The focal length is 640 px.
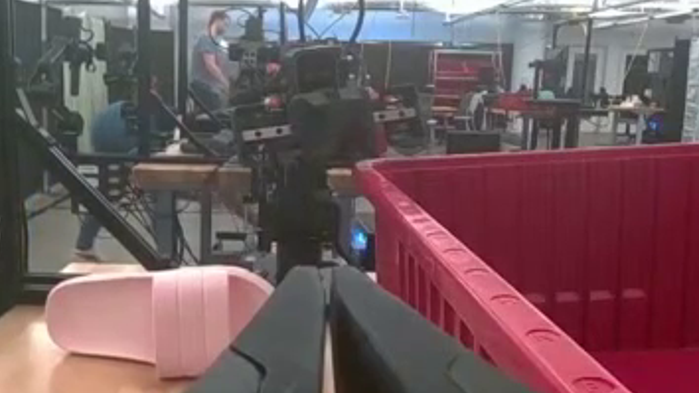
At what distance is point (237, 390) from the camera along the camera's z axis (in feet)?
0.206

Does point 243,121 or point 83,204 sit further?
point 83,204

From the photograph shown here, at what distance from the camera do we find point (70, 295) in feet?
2.011

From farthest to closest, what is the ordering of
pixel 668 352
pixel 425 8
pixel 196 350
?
pixel 425 8, pixel 668 352, pixel 196 350

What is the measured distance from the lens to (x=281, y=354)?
71mm

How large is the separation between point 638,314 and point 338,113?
0.367 meters

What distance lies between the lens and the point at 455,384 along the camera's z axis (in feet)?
0.223

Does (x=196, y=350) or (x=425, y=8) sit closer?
(x=196, y=350)

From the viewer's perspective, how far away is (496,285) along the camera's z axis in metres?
0.250

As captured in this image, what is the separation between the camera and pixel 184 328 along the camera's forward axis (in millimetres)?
576

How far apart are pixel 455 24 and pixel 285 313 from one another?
19.904 ft

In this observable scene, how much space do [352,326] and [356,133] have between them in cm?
51.1

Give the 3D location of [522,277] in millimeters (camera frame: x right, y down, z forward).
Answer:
(168, 81, 658)

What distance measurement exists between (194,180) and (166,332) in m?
1.473

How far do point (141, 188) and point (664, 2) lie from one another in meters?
5.598

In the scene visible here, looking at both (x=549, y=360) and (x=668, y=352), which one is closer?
(x=549, y=360)

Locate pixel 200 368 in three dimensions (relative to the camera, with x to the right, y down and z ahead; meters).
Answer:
(-0.140, 0.160, 0.581)

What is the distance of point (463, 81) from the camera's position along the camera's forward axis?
18.515ft

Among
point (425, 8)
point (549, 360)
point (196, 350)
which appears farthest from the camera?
point (425, 8)

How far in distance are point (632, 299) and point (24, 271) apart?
27.53 inches

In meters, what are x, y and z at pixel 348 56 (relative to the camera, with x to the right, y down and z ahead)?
(-0.004, -0.143, 0.657)

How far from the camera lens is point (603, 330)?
672mm

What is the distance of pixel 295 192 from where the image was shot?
738mm
